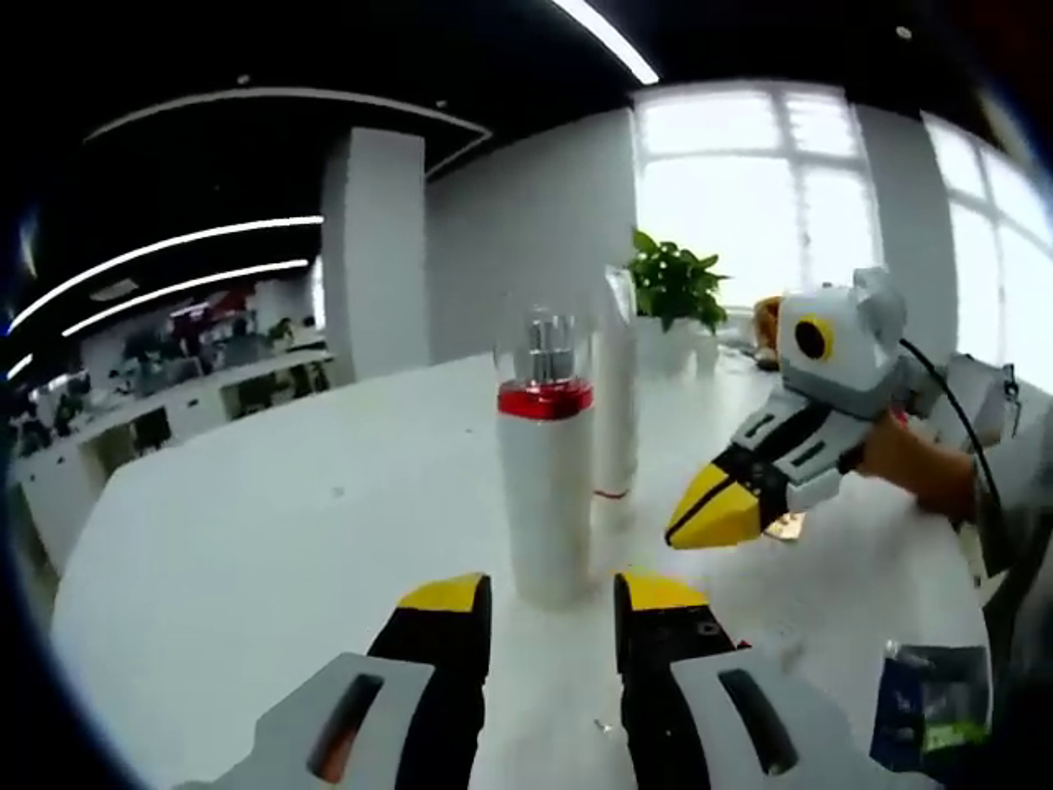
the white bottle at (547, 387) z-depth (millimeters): 150
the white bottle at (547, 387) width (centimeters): 4
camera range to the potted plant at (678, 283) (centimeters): 81
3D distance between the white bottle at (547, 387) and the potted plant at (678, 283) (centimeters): 81
